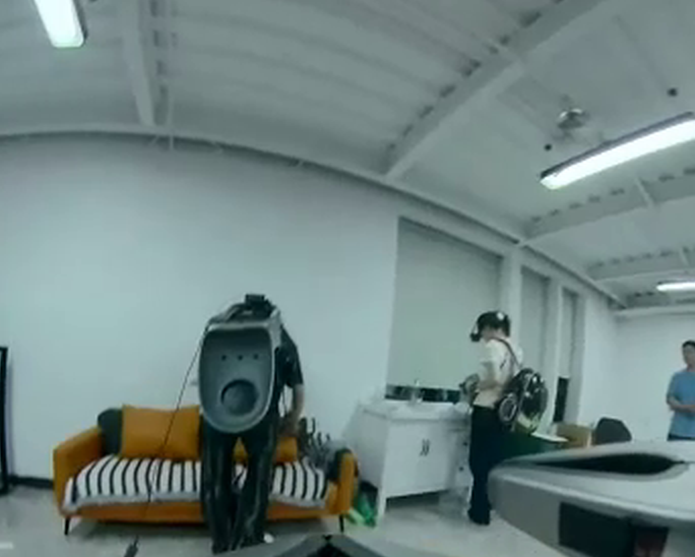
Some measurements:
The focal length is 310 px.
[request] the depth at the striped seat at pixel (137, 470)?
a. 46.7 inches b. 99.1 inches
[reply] a. 46.7 inches
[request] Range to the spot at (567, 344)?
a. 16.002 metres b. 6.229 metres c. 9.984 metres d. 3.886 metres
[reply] d. 3.886 metres
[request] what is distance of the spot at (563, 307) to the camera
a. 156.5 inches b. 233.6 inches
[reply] a. 156.5 inches
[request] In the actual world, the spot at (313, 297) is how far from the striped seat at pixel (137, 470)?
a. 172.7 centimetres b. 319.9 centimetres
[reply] a. 172.7 centimetres
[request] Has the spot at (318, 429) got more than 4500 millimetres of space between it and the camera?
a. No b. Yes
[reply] a. No
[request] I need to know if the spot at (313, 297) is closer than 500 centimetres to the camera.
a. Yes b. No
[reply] a. Yes
